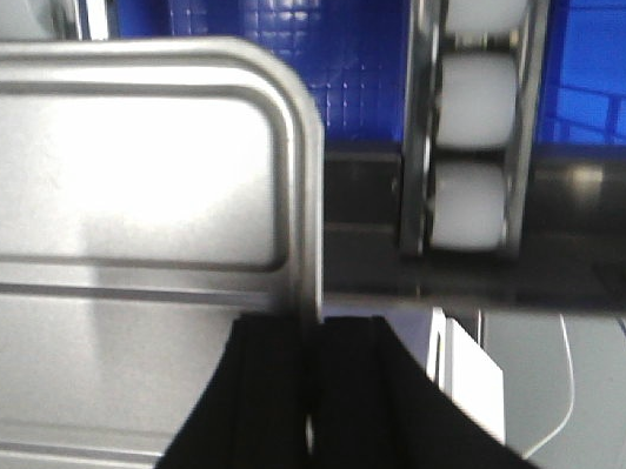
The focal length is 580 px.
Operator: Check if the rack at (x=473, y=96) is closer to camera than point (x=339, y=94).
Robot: yes
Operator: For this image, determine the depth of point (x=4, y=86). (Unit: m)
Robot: Somewhere near 0.127 metres.
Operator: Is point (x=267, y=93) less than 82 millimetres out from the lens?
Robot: no
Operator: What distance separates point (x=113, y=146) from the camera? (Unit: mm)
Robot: It's roughly 128 millimetres from the lens.
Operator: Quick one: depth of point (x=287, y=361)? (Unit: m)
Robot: I'd estimate 0.101 metres.
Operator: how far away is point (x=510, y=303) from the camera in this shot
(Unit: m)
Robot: Roughly 0.178 metres.
